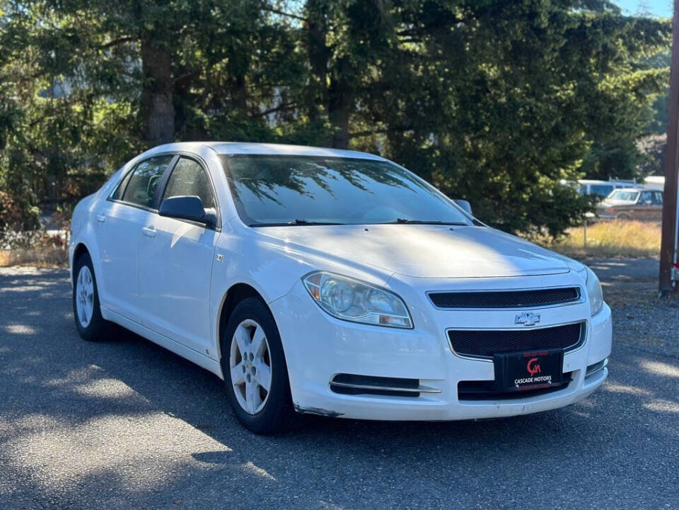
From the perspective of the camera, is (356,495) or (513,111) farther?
(513,111)

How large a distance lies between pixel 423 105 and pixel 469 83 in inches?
45.0

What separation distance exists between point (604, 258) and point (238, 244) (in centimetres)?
1450

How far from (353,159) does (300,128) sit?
8608 mm

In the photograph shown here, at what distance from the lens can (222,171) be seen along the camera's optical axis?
5.53 meters

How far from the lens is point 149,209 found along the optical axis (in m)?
6.21

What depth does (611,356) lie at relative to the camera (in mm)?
7070

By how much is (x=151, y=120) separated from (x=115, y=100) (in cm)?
84

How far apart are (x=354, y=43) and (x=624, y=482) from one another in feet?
36.1

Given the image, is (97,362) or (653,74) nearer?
(97,362)

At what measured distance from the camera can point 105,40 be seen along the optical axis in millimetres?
14023

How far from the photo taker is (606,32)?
1457 cm

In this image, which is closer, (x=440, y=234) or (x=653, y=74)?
(x=440, y=234)

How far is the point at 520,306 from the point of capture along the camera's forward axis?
4.29m

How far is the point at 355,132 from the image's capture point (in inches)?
681

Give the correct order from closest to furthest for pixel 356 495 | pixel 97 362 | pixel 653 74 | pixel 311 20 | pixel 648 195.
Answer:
pixel 356 495 < pixel 97 362 < pixel 311 20 < pixel 653 74 < pixel 648 195

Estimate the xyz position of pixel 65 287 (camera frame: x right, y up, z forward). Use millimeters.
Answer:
(-3426, -411, 10547)

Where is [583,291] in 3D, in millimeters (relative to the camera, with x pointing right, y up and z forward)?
(1343, -200, 4637)

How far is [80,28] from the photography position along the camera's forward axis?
1317cm

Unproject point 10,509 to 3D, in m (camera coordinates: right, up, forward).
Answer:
(-1.39, -1.08, 3.57)

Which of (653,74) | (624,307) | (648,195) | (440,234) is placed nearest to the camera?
(440,234)

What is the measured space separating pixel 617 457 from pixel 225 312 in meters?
2.32

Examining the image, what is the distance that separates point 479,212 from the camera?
16.6 meters
